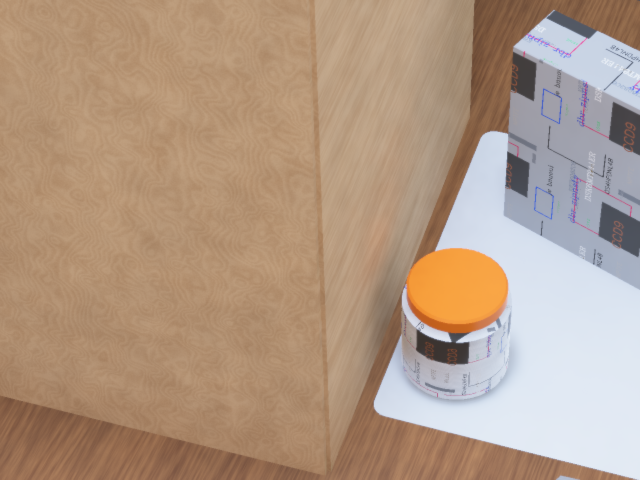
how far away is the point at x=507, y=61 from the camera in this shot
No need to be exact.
The camera sees the point at x=507, y=61 at a depth of 6ft.
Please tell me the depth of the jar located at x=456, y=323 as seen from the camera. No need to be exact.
The camera is separated from the jar located at x=456, y=323 by 5ft.
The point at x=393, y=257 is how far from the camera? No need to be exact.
The point at x=393, y=257 lies at roughly 6ft from the camera.
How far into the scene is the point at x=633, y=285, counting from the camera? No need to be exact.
The image puts the point at x=633, y=285 at a depth of 6ft.
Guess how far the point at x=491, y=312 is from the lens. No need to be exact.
The image puts the point at x=491, y=312 at a depth of 5ft.
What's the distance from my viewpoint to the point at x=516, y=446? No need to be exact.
The camera sees the point at x=516, y=446 at a depth of 5ft.
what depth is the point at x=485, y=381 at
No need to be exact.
The point at x=485, y=381 has a depth from the camera of 5ft.
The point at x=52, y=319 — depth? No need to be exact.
The camera is separated from the point at x=52, y=319 by 5ft.
